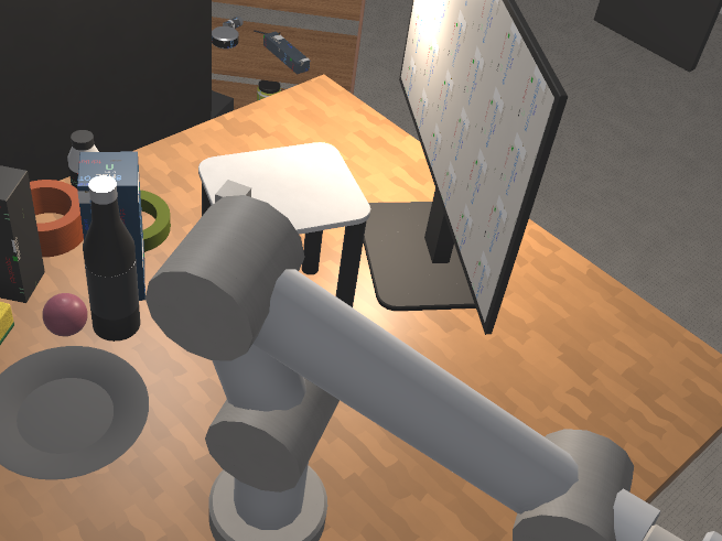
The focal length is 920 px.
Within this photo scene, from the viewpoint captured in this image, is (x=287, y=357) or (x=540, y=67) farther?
(x=540, y=67)

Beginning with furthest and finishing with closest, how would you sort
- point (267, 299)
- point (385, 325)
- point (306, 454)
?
point (385, 325) → point (306, 454) → point (267, 299)

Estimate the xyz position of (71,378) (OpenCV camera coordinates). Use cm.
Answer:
(-35.0, 13.0, 110.6)

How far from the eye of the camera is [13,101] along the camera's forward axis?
5.431ft

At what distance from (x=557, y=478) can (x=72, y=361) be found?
1.967 feet

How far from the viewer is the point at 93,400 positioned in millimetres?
1086

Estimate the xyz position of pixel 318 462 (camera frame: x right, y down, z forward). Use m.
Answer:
(-0.050, 0.222, 1.067)

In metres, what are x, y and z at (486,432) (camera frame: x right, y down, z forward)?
(0.112, 0.144, 0.822)

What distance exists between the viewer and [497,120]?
1.006 metres

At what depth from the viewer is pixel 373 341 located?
2.593ft

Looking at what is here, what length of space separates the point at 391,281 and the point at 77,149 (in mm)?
468

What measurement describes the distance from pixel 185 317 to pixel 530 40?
1.439 ft

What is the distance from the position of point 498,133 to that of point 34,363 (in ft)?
2.002

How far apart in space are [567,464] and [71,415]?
56.8 cm

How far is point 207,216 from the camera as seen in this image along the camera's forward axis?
77.5 cm

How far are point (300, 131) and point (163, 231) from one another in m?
0.343

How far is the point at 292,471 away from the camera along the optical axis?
83.5cm

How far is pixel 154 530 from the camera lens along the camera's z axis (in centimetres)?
98.1

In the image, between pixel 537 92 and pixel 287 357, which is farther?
pixel 537 92

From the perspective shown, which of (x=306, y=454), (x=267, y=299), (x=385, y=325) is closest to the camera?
(x=267, y=299)

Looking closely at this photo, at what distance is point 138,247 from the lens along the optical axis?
3.763ft

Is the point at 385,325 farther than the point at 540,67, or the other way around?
the point at 385,325

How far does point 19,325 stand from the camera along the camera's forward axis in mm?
1160
